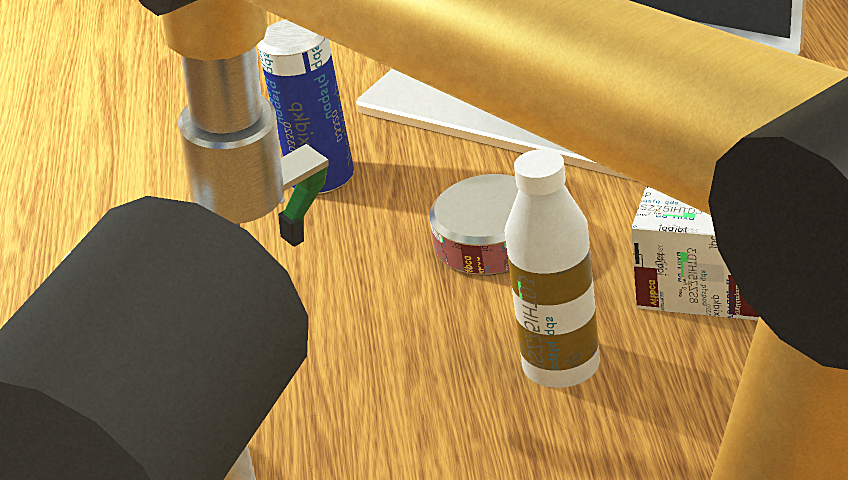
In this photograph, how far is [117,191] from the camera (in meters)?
1.262

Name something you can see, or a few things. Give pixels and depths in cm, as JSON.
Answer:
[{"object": "can", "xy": [306, 97], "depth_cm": 116.0}]

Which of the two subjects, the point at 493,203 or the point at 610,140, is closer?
the point at 610,140

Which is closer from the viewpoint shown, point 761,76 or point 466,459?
point 761,76

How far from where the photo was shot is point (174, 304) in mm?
469

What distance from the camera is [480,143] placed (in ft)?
4.086

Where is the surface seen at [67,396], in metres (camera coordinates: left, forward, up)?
(0.101, 0.436, -0.044)

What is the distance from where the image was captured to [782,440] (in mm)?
516

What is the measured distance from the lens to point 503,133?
1230mm

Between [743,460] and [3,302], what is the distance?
75.3cm

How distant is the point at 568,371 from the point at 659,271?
0.096 meters

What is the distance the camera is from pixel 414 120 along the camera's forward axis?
127.1 centimetres

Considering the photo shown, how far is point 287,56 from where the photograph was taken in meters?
1.138

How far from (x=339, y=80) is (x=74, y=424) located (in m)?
0.939

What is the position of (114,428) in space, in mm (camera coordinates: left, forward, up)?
(87, 436, -53)

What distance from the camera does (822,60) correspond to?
4.182 ft

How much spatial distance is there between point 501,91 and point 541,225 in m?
0.370

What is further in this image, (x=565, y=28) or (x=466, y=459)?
(x=466, y=459)
